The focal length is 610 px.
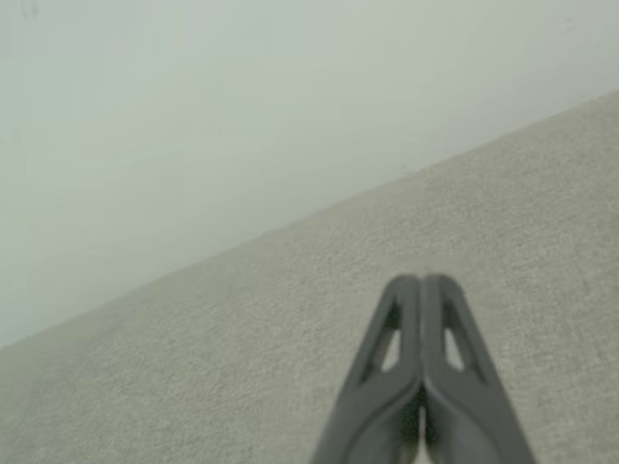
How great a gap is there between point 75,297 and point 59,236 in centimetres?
9.4

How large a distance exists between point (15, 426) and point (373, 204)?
0.984 feet

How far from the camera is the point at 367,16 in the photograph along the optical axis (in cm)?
59.8

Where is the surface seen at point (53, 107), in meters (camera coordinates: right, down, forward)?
(-0.277, -0.137, 0.726)

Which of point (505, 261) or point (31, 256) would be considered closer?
point (505, 261)

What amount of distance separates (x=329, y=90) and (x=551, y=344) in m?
0.45

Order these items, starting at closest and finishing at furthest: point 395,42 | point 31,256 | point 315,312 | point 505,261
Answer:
point 505,261 → point 315,312 → point 395,42 → point 31,256

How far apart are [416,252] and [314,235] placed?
0.13 metres

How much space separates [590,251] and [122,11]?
545 mm

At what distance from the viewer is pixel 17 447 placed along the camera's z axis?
0.43 metres

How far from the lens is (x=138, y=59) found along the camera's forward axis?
674 mm

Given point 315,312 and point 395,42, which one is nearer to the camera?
point 315,312

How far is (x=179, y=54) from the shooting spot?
661mm

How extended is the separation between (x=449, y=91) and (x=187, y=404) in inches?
16.35

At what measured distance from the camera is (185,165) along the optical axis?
28.50 inches

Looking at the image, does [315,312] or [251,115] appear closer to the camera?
[315,312]

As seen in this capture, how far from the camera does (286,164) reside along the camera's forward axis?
0.70 meters

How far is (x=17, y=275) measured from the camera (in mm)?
864

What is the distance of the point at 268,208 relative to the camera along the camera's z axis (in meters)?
0.73

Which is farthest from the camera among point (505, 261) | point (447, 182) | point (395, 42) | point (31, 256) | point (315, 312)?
point (31, 256)

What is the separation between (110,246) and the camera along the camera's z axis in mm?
806

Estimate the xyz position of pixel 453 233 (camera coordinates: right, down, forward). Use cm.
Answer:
(8.5, 0.0, 35.4)

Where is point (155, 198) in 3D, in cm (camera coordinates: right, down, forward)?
(-17.7, -3.9, 75.5)
